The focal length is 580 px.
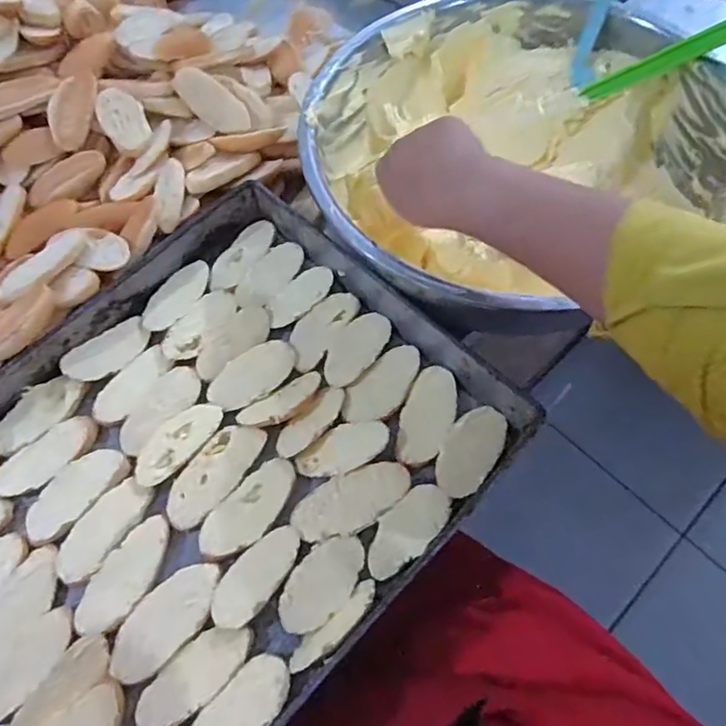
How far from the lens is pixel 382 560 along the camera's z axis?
480 mm

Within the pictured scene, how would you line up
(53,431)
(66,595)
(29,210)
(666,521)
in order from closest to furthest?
(66,595)
(53,431)
(29,210)
(666,521)

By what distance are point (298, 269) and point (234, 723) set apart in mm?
379

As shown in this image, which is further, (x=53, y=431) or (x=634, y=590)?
(x=634, y=590)

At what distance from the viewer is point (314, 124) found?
1.667 feet

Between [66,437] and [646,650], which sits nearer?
[66,437]

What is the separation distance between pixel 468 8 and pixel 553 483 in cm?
90.3

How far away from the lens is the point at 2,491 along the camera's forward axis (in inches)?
20.00

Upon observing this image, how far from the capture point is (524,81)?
1.921 feet

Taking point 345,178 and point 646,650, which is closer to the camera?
point 345,178

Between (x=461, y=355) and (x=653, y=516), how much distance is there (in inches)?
30.97

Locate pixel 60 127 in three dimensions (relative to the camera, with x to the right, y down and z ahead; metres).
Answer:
(-0.333, -0.257, 0.584)

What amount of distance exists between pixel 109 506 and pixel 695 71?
0.657 m

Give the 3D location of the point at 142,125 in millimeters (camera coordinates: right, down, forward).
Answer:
(-245, -263, 595)

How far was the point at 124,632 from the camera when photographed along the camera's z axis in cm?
46.1

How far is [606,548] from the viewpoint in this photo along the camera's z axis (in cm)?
115.7

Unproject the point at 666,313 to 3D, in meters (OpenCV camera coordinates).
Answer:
(0.156, -0.028, 0.309)

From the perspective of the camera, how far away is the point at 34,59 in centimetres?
60.2

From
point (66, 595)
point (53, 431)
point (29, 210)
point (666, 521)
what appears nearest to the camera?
point (66, 595)

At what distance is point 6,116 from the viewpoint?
22.86 inches

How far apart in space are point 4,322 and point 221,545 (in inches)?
10.96

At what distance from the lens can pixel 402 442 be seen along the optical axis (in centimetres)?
51.4

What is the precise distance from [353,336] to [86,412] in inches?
10.32
